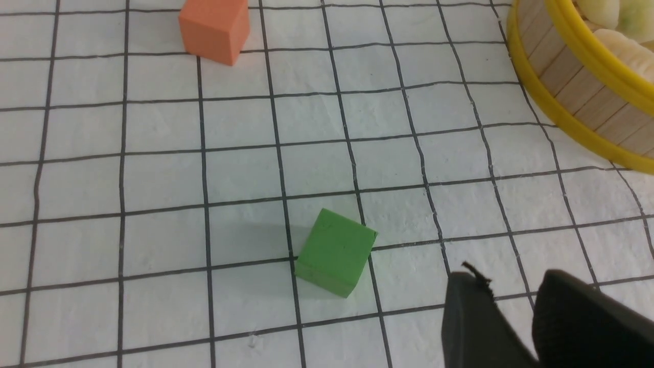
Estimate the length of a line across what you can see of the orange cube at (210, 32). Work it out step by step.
Real size ≈ 4.7 cm
Edge pixels: (181, 32), (249, 32)
Size in pixels = 249 − 181 = 68 px
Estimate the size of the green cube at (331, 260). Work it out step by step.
Real size ≈ 4.3 cm
Edge pixels: (320, 286), (350, 220)
Size in pixels = √((350 − 320)² + (286 − 220)²) = 72 px
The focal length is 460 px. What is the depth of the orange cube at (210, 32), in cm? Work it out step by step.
Depth = focal length × real size ÷ size in pixels = 460 × 4.7 ÷ 68 = 31.8 cm
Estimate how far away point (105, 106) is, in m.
0.306
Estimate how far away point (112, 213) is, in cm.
27.7
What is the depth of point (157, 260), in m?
0.269
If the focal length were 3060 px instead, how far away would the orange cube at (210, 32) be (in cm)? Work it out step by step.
Depth = focal length × real size ÷ size in pixels = 3060 × 4.7 ÷ 68 = 211.5 cm
